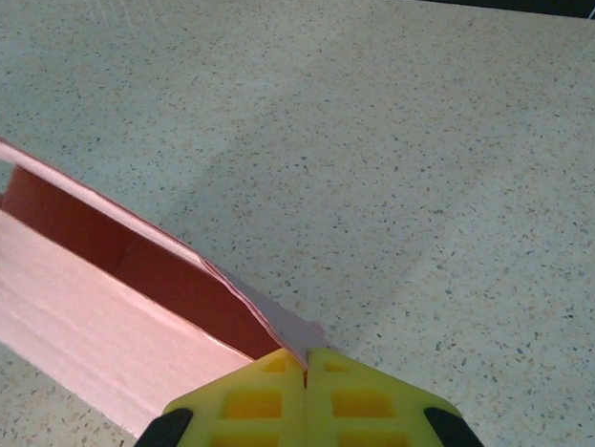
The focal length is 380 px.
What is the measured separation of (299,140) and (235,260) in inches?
4.56

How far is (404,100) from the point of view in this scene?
0.331 metres

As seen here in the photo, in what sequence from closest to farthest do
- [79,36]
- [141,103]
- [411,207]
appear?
[411,207] < [141,103] < [79,36]

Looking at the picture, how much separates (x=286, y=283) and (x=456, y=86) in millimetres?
244

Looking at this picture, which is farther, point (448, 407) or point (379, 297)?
point (379, 297)

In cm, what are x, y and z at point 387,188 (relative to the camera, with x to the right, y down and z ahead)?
(6.7, -2.6, 28.0)

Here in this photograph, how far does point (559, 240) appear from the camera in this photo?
0.840ft

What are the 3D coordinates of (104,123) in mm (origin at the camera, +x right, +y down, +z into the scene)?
(-164, -85, 319)

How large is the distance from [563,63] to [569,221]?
0.622 feet

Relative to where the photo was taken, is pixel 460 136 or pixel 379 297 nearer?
pixel 379 297

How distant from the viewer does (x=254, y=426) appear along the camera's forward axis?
59 mm

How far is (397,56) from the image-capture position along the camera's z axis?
1.192ft

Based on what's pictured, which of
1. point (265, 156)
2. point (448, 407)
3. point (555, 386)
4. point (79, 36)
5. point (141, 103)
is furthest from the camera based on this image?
point (79, 36)

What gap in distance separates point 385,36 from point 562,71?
17.1 centimetres

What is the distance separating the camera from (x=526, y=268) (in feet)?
0.802

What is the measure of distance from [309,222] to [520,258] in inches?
5.69

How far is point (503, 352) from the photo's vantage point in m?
0.217

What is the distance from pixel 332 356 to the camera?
0.084 m

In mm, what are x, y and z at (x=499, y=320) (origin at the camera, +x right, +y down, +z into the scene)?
(125, 60, 227)

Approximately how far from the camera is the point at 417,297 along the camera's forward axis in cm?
23.5

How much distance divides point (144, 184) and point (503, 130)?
0.967 feet

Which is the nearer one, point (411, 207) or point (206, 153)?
point (411, 207)

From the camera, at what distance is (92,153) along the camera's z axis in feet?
0.988
